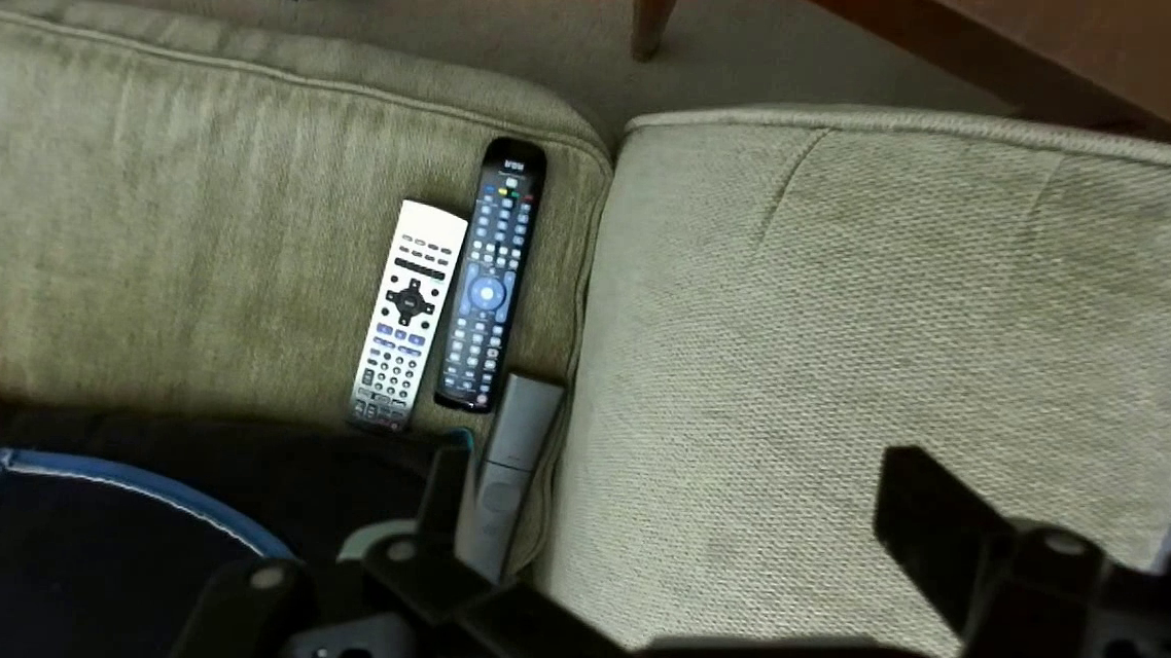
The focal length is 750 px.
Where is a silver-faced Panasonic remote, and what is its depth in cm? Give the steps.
Location: (425, 255)
Endpoints: (376, 426), (438, 208)
Size in the image = sqrt((438 - 376)**2 + (426 - 208)**2) = 227 px
Physical size ~ 18.4 cm
Distance from the camera = focal length * physical size / size in the image = 750 * 18.4 / 227 = 60.8 cm
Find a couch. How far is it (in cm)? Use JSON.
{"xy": [842, 281], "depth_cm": 33.6}
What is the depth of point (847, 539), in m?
0.33
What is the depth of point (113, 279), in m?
0.61
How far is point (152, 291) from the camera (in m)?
0.61
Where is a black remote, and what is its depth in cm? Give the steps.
Location: (498, 240)
Endpoints: (457, 407), (520, 141)
Size in the image = sqrt((520 - 457)**2 + (407 - 141)**2) = 273 px
Physical size ~ 21.2 cm
Distance from the camera = focal length * physical size / size in the image = 750 * 21.2 / 273 = 58.2 cm
